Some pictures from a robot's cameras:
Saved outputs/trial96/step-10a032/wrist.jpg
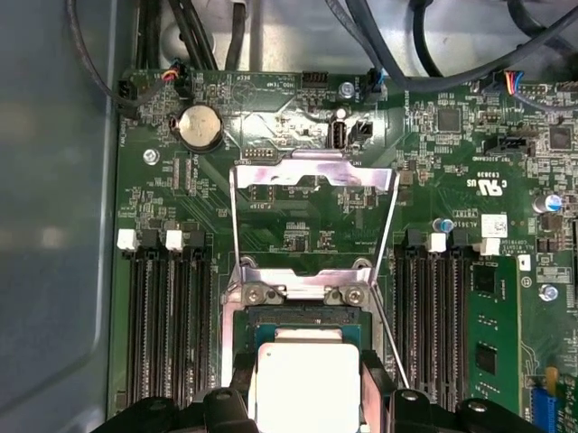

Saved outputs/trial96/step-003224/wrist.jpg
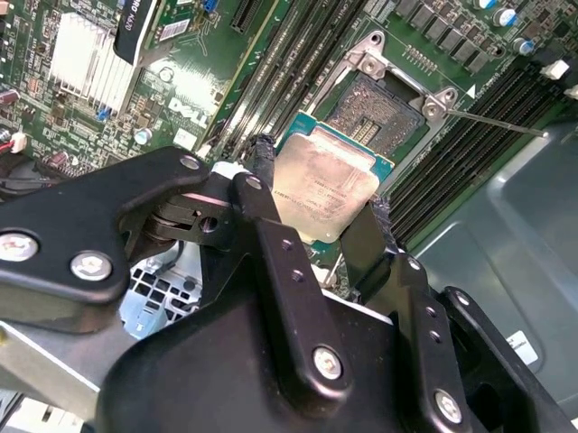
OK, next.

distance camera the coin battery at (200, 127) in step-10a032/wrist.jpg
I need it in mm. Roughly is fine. Estimated at 168 mm.
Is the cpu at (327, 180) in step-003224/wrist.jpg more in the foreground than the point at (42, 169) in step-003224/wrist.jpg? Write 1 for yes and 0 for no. 1
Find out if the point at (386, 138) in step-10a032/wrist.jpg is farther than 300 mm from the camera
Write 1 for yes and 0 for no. 0
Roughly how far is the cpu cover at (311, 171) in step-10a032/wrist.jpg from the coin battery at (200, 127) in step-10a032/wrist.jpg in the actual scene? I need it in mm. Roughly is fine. The distance is about 69 mm.
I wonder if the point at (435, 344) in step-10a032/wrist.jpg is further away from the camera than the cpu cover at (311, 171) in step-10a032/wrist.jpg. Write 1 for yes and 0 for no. 1
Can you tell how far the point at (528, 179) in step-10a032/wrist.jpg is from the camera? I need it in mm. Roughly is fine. Roughly 178 mm from the viewpoint.
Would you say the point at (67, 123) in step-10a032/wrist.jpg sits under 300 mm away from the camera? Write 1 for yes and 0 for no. 1
